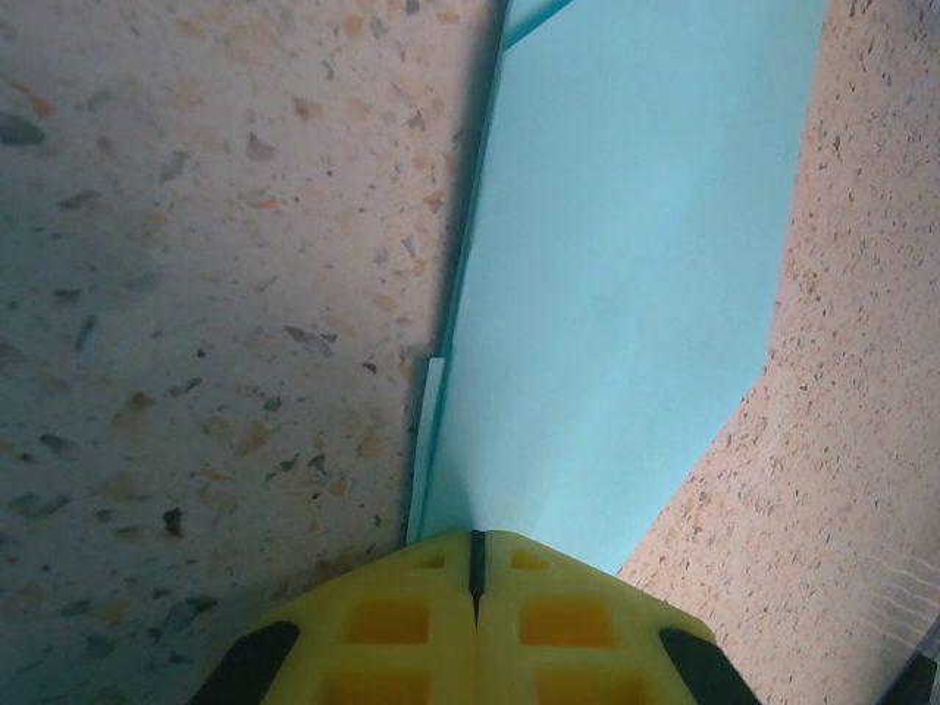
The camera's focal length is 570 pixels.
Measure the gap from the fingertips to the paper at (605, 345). 4.4 cm.
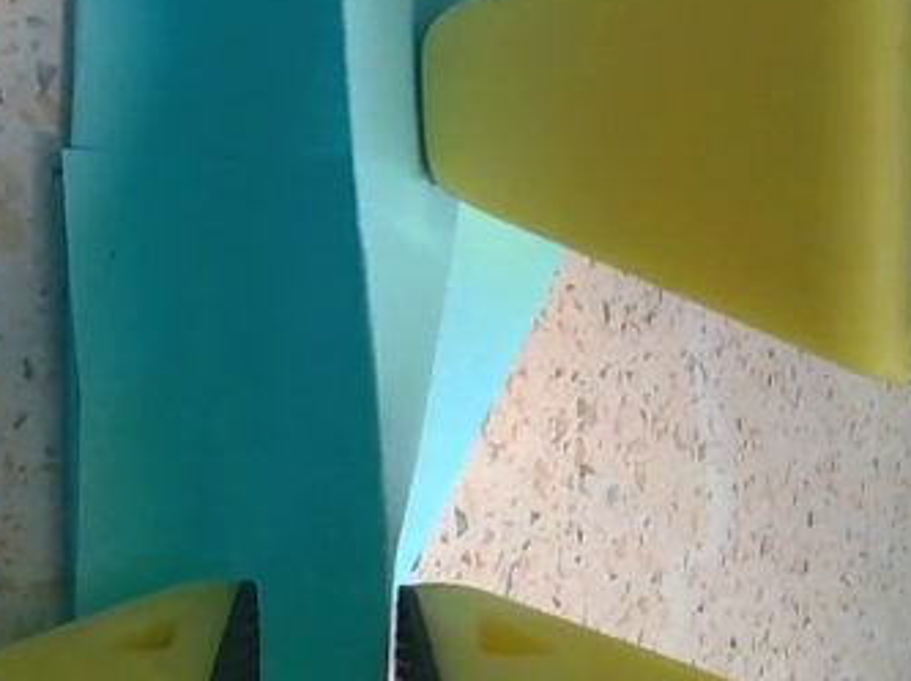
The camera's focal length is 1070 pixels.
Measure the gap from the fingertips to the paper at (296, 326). 2.7 cm.
